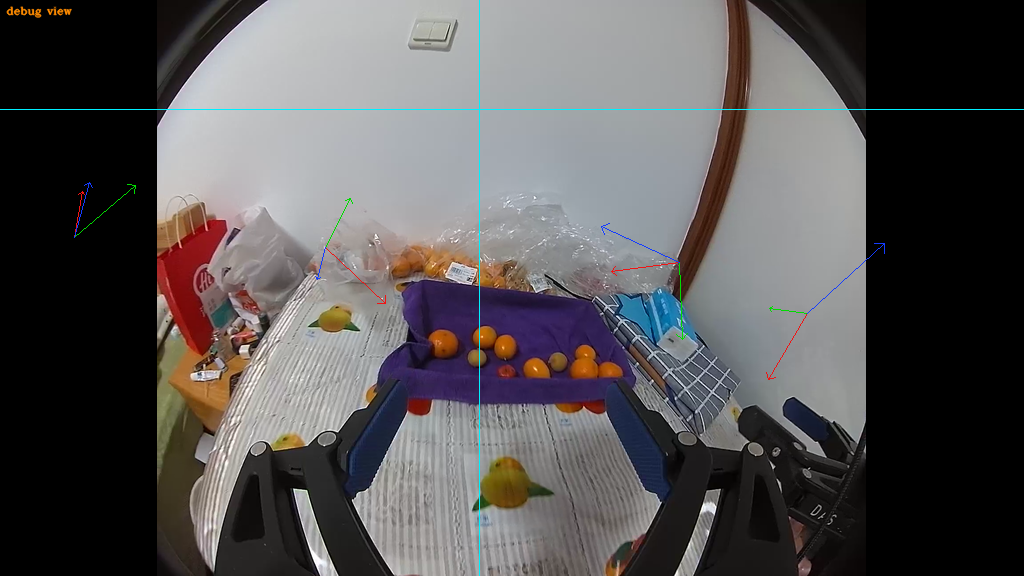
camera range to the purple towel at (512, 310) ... 49.2 centimeters.
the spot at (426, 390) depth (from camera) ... 30.2 centimeters.
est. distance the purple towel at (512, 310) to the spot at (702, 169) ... 68.8 centimeters.
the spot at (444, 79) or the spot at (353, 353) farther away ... The spot at (444, 79).
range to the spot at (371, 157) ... 45.9 centimeters.
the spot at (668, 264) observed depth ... 70.4 centimeters.
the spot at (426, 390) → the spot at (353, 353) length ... 12.5 centimeters.
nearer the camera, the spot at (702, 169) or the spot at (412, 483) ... The spot at (412, 483).
